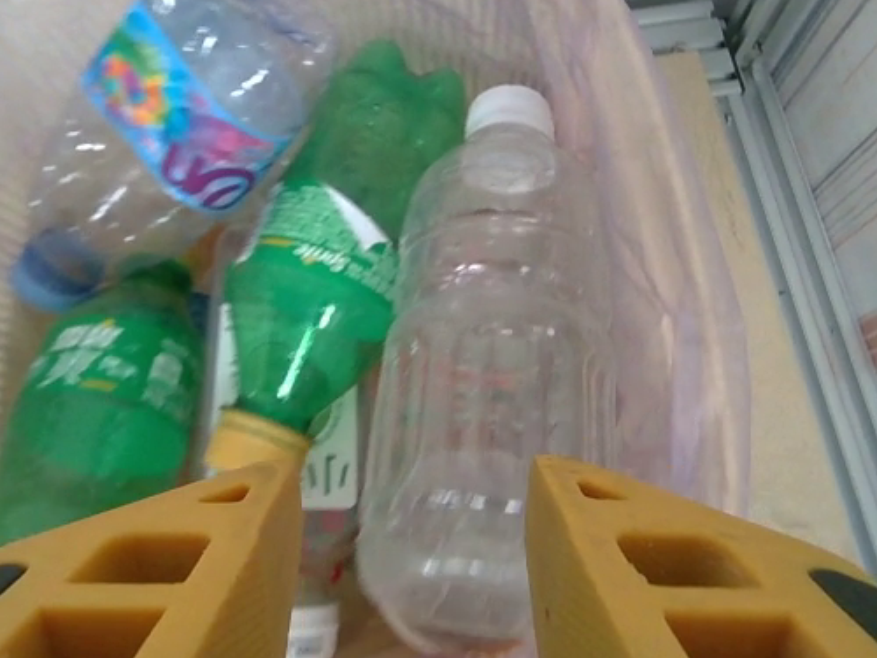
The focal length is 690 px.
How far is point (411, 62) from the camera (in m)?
0.27
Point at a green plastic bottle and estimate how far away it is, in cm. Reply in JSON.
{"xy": [104, 411], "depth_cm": 23.0}
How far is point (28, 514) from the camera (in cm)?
22.1
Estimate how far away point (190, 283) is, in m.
0.28
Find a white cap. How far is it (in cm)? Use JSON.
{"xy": [506, 104], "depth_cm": 23.4}
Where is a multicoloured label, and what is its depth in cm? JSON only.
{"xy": [206, 157], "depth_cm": 22.0}
